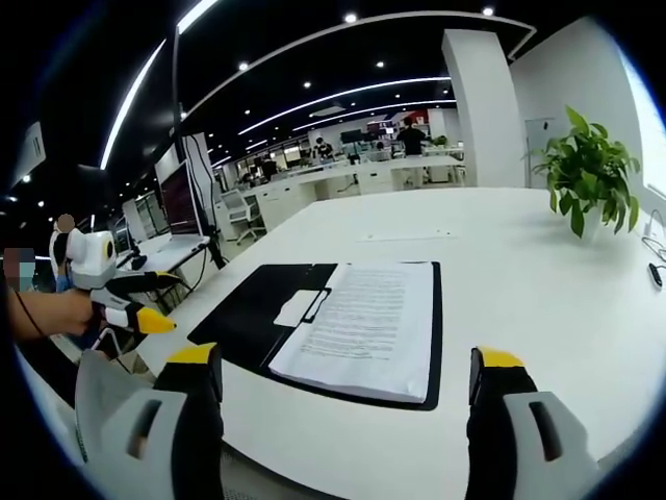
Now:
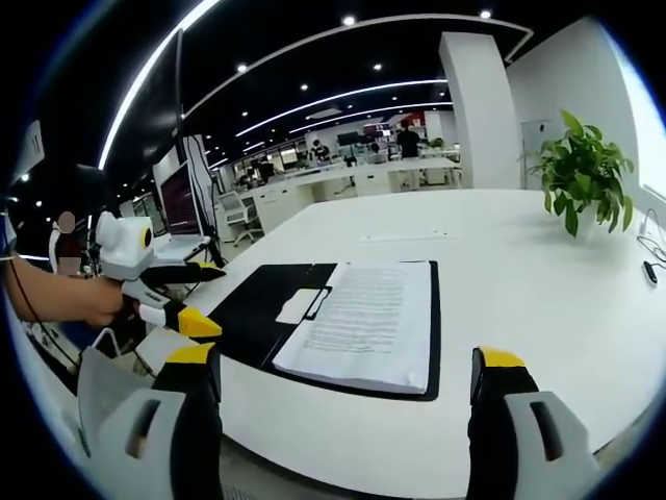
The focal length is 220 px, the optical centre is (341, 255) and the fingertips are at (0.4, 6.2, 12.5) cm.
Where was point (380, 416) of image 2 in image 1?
[377, 424]
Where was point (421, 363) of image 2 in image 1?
[421, 370]
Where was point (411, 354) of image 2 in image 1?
[410, 361]
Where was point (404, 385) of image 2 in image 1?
[402, 393]
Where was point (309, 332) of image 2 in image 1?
[306, 336]
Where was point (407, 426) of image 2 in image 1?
[404, 435]
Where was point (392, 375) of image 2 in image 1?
[391, 383]
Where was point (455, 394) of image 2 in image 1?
[455, 402]
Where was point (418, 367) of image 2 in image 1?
[418, 374]
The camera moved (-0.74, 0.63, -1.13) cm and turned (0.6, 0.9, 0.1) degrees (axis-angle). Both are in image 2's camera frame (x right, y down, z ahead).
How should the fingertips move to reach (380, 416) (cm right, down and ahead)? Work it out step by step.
Match in image 1: (377, 424)
Lens distortion: too large to triangulate
Depth ≈ 19.5 cm
Right of the camera ≈ 4.3 cm
Down from the camera ≈ 17.9 cm
Offset = (right, down, depth) − fingertips = (4.3, 17.9, 19.5) − (0.4, 6.2, 12.5) = (3.9, 11.7, 7.0) cm
Would closing now pinch that exact spot? no
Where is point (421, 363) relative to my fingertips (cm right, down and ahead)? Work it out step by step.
Match in image 1: (421, 370)
Lens distortion: too large to triangulate
Depth ≈ 23.6 cm
Right of the camera ≈ 10.0 cm
Down from the camera ≈ 13.3 cm
Offset = (right, down, depth) − fingertips = (10.0, 13.3, 23.6) − (0.4, 6.2, 12.5) = (9.6, 7.1, 11.1) cm
Would closing now pinch that exact spot? no
